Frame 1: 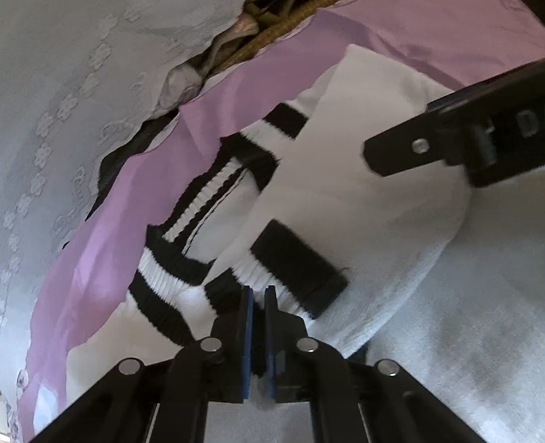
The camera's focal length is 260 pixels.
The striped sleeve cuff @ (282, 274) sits 13 centimeters from the camera.
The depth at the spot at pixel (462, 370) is 6 centimeters.
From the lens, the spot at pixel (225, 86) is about 29 centimeters away.
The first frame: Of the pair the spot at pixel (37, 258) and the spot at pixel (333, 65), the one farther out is the spot at pixel (37, 258).
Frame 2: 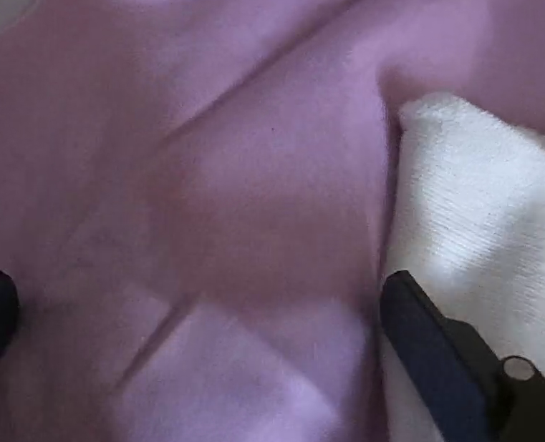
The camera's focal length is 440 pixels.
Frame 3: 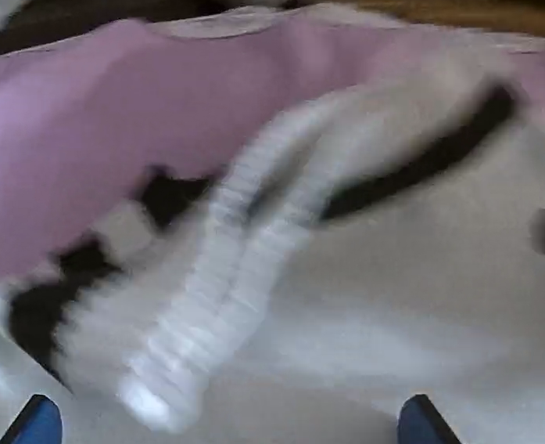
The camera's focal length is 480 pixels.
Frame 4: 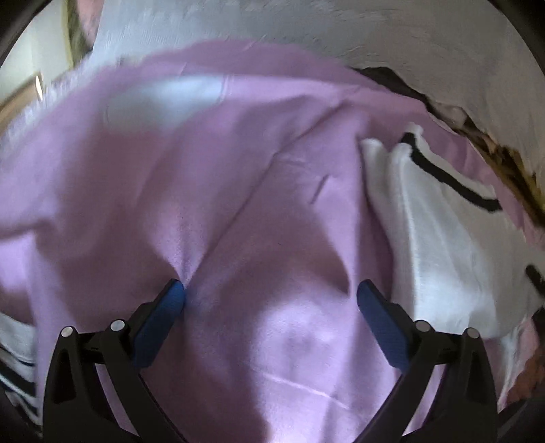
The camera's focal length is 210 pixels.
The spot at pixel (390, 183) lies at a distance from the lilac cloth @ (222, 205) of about 14 centimeters.
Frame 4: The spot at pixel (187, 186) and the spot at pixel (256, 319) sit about 10 centimeters from each other.
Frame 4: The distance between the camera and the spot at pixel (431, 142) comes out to 26 centimeters.
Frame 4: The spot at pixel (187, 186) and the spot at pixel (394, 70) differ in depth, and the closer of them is the spot at pixel (187, 186).
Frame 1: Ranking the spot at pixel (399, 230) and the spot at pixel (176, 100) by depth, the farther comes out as the spot at pixel (176, 100).
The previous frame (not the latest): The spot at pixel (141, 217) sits 21 centimeters from the camera.
